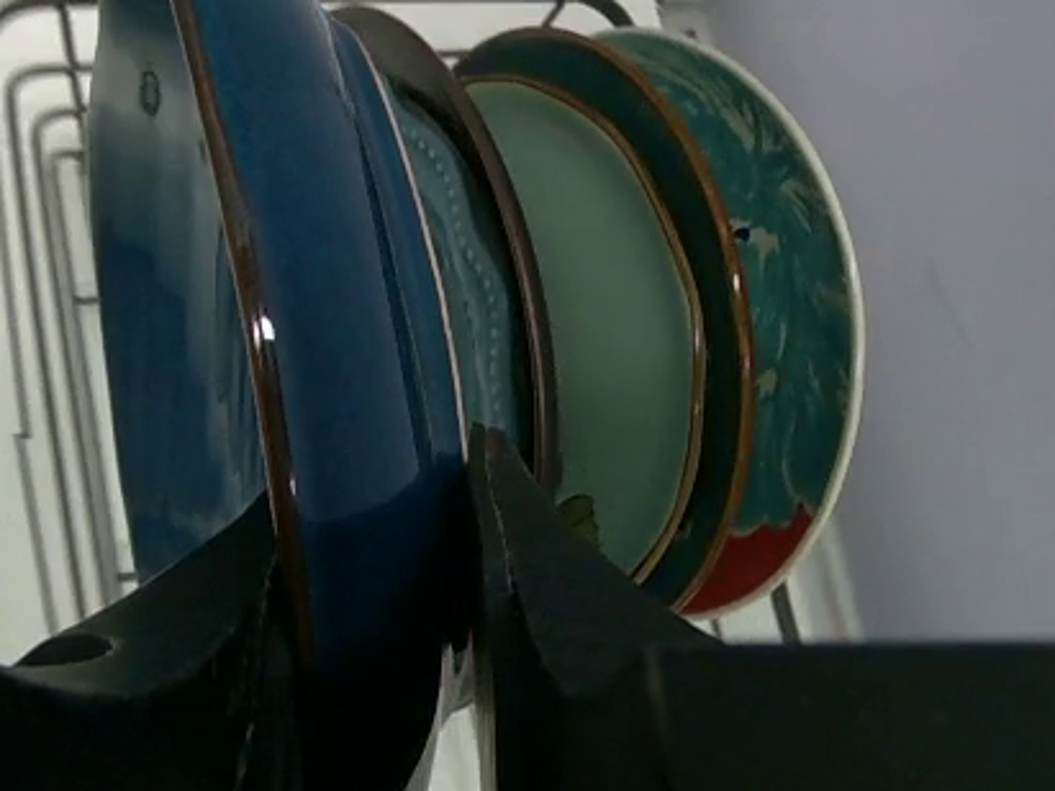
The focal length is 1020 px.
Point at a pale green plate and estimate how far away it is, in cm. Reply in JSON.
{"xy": [627, 327], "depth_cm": 28.3}
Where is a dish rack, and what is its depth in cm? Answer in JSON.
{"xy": [39, 96], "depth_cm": 43.9}
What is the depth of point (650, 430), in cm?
28.8
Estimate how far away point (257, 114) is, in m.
0.10
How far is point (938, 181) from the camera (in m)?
0.49
